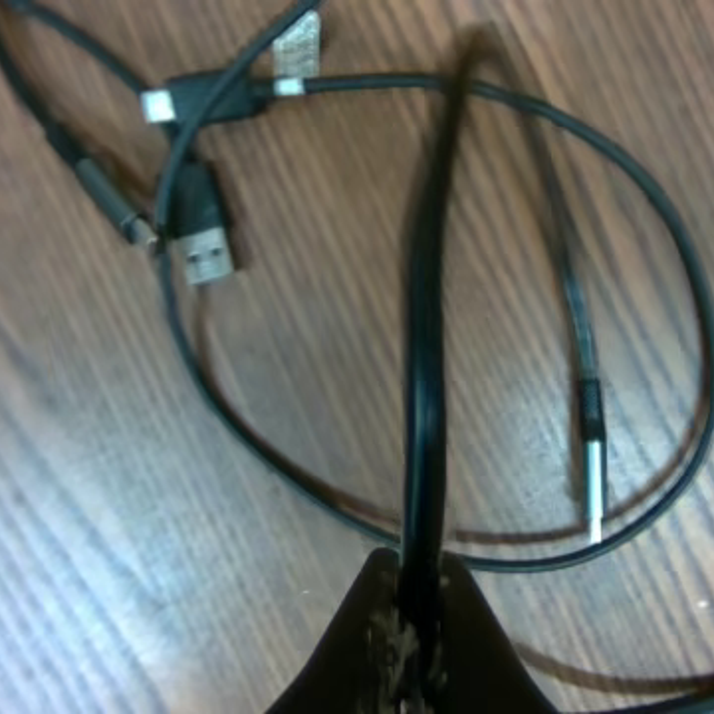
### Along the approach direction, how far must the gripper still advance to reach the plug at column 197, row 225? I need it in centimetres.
9.5

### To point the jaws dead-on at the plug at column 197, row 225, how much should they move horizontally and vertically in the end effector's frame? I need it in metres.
left: 0.059 / up: 0.030

